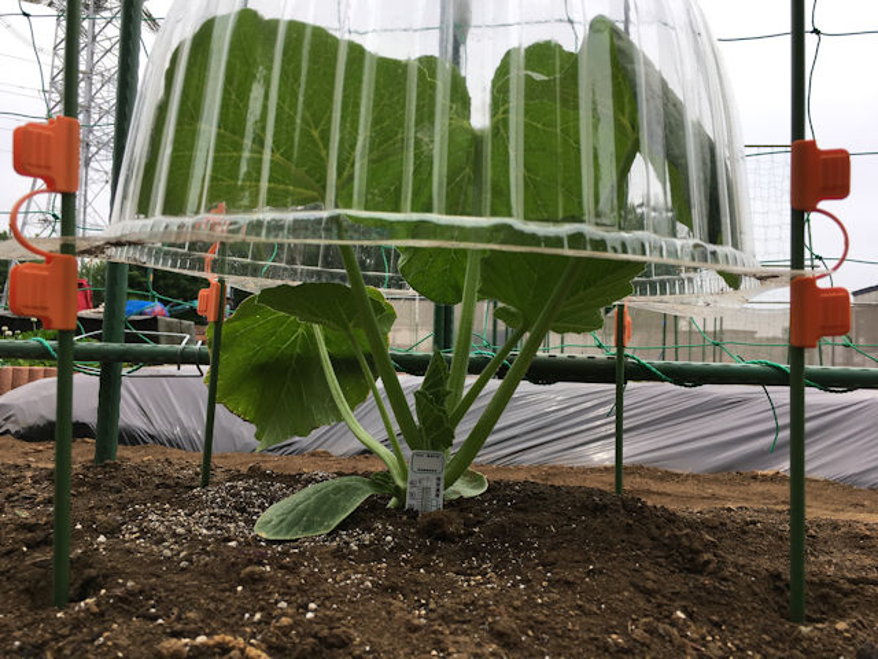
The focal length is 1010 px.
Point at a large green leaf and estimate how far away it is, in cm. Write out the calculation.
Position in the image: (309, 125)
Opposite edges: (158, 111), (473, 139)
Span in pixels = √((473 - 158)² + (139 - 111)²) = 316 px
Physical span ≈ 18.3 cm
Distance from the camera = focal length · physical span / span in pixels = 1010 · 18.3 / 316 = 58.5 cm
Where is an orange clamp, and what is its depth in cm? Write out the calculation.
Position in the image: (56, 268)
Opposite edges: (45, 326), (51, 120)
Span in pixels = √((51 - 45)² + (326 - 120)²) = 206 px
Physical span ≈ 12.6 cm
Distance from the camera = focal length · physical span / span in pixels = 1010 · 12.6 / 206 = 61.8 cm
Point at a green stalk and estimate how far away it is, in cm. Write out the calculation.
Position in the image: (511, 378)
Opposite edges: (447, 485), (579, 260)
Span in pixels = √((579 - 447)² + (485 - 260)²) = 261 px
Physical span ≈ 19.7 cm
Distance from the camera = focal length · physical span / span in pixels = 1010 · 19.7 / 261 = 76.2 cm
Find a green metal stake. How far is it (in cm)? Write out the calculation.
Position in the image: (213, 389)
Opposite edges: (205, 485), (221, 279)
Span in pixels = √((221 - 205)² + (485 - 279)²) = 207 px
Physical span ≈ 18.5 cm
Distance from the camera = focal length · physical span / span in pixels = 1010 · 18.5 / 207 = 90.3 cm
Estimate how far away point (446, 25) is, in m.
0.587
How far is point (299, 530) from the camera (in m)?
0.717
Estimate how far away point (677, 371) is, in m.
0.994
